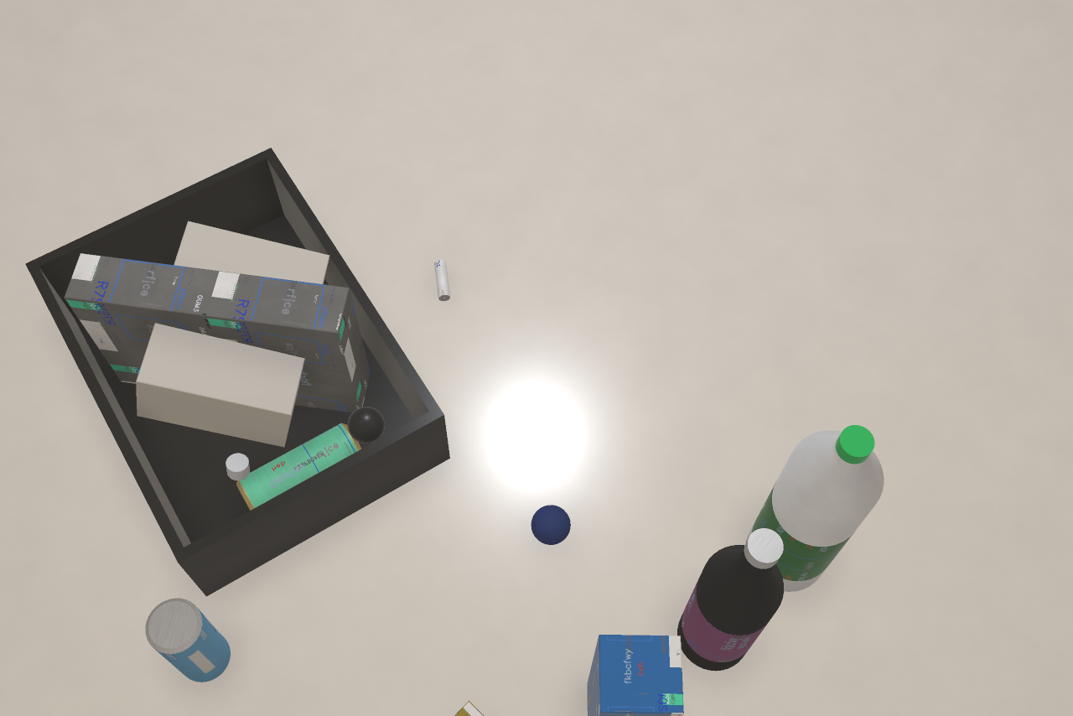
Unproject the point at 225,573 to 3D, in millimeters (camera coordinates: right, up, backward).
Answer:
(-326, -225, -1258)

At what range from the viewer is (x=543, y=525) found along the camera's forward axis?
1280mm

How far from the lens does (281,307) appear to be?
1.212 meters

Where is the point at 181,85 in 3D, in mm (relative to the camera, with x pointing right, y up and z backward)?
(-469, 360, -1590)

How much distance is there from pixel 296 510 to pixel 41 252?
1.694ft

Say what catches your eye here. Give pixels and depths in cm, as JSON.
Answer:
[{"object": "battery", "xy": [442, 280], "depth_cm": 144.4}]

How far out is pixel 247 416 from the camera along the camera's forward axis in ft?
4.069

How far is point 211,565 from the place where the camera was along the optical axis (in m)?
1.224

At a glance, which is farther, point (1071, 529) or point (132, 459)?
point (1071, 529)

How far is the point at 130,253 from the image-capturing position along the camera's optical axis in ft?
4.564

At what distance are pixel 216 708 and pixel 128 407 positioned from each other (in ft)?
1.188

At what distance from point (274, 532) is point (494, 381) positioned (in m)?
0.311

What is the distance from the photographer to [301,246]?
147.6 cm

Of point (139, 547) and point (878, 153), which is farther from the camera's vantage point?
point (878, 153)

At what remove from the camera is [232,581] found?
1287 millimetres

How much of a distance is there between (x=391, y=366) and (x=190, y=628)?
1.169ft

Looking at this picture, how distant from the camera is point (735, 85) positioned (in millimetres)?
1601

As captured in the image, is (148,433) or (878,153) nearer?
(148,433)
